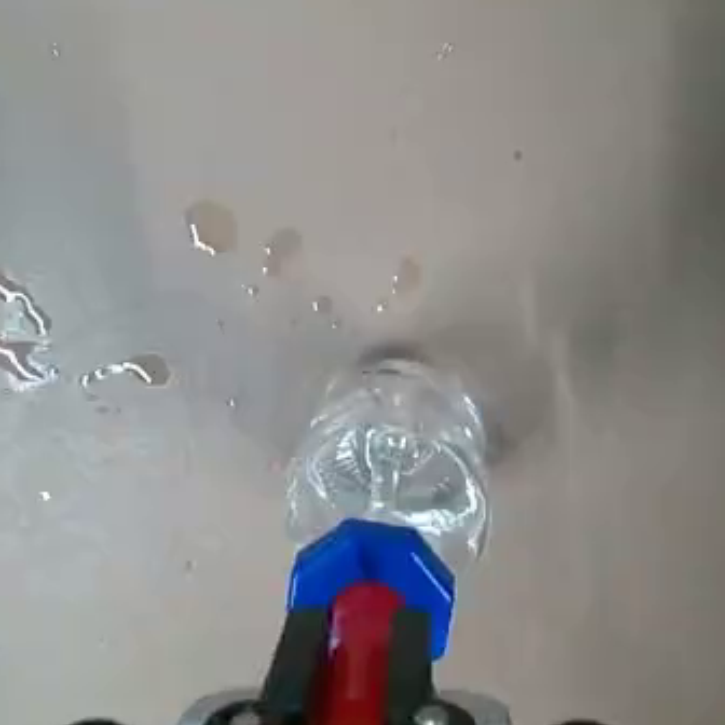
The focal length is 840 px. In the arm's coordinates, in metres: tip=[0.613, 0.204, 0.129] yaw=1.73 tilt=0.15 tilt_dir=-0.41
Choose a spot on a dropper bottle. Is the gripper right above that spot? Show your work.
Dropper bottle: pixel (389, 462)
Where the gripper would land: (362, 650)
Offset right in the picture ≈ -0.001 m
Offset up in the picture ≈ 0.012 m
Picture right, in the arm's axes = (cos(yaw), sin(yaw)) = (cos(1.73), sin(1.73)) = (-0.159, 0.987)
Picture up, in the arm's axes = (-sin(yaw), cos(yaw)) = (-0.987, -0.159)
Move = offset right · picture right + offset up · picture up = -0.001 · (-0.159, 0.987) + 0.012 · (-0.987, -0.159) = (-0.012, -0.003) m
New position = tip + move = (0.613, 0.204) + (-0.012, -0.003) = (0.601, 0.201) m
Distance to move = √((-0.012)² + (-0.003)²) = 0.012 m
Lined up (within 0.02 m)? 0.012 < 0.02, so yes
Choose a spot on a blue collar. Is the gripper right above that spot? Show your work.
Blue collar: pixel (367, 577)
Where the gripper would land: (362, 650)
Offset right in the picture ≈ -0.001 m
Offset up in the picture ≈ 0.006 m
Picture right, in the arm's axes = (cos(yaw), sin(yaw)) = (cos(1.73), sin(1.73)) = (-0.159, 0.987)
Picture up, in the arm's axes = (-sin(yaw), cos(yaw)) = (-0.987, -0.159)
Move = offset right · picture right + offset up · picture up = -0.001 · (-0.159, 0.987) + 0.006 · (-0.987, -0.159) = (-0.006, -0.002) m
New position = tip + move = (0.613, 0.204) + (-0.006, -0.002) = (0.607, 0.202) m
Distance to move = √((-0.006)² + (-0.002)²) = 0.006 m
Lined up (within 0.02 m)? 0.006 < 0.02, so yes
